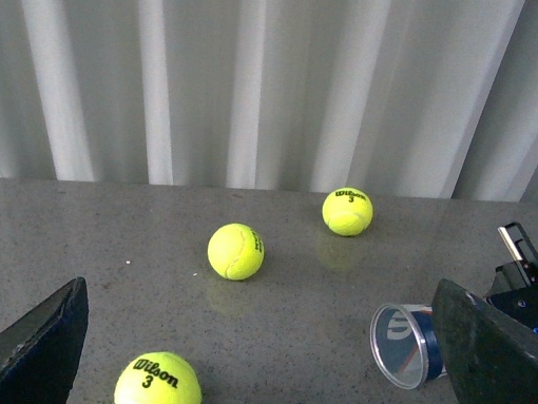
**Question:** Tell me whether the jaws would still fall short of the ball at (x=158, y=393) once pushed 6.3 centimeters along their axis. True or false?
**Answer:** true

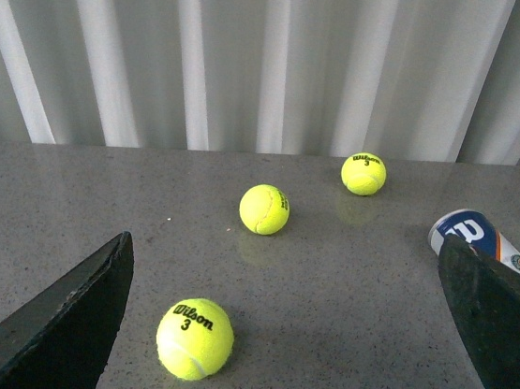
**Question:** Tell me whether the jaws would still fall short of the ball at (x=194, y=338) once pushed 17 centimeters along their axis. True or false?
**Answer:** false

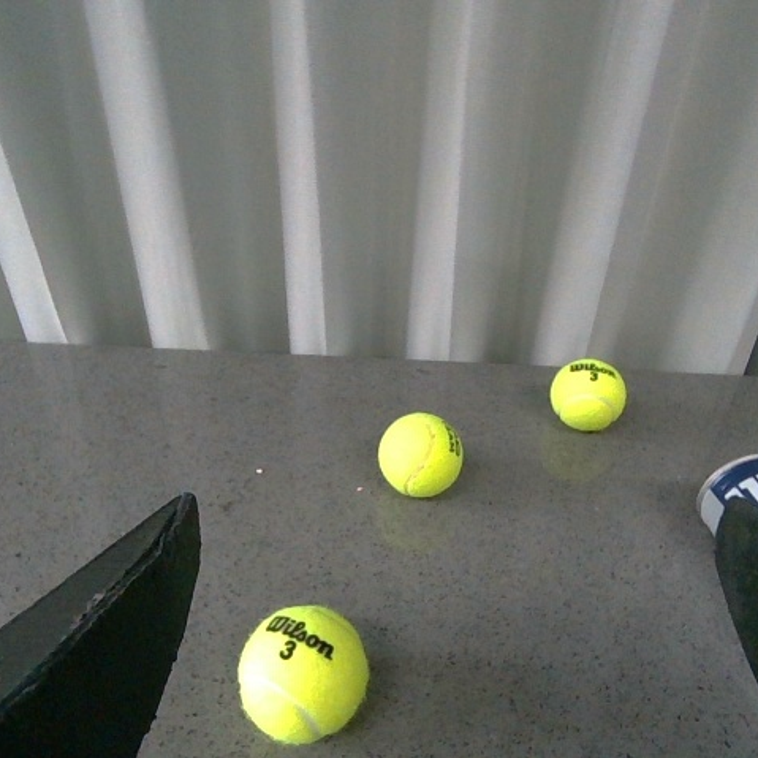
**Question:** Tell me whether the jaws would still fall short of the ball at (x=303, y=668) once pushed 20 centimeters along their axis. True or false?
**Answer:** false

